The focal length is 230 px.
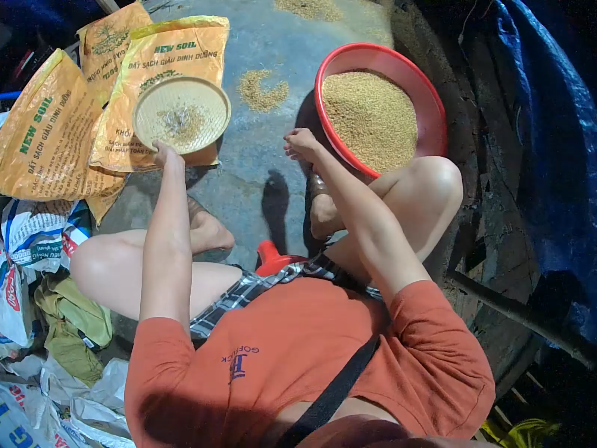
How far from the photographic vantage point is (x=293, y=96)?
2.134ft

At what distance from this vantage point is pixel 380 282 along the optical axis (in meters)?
0.271

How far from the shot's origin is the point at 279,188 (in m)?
0.665

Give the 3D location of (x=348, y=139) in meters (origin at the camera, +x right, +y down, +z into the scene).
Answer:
(0.151, -0.245, 0.632)

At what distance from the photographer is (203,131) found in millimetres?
521

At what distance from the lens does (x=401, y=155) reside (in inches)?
27.33

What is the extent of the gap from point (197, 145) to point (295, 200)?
0.317 m

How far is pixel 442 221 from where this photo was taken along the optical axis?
285 millimetres

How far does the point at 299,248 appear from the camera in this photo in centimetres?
67.7

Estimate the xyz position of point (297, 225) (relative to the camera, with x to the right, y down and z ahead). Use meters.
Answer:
(-0.002, 0.005, 0.676)

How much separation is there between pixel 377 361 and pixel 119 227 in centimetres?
80.2

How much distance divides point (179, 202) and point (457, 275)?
1.014m

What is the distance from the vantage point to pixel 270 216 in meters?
0.663

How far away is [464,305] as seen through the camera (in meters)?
0.761

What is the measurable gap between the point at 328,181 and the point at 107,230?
72.2 cm

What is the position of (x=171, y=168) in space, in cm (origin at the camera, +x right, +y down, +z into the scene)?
(-25.3, -11.3, 40.3)
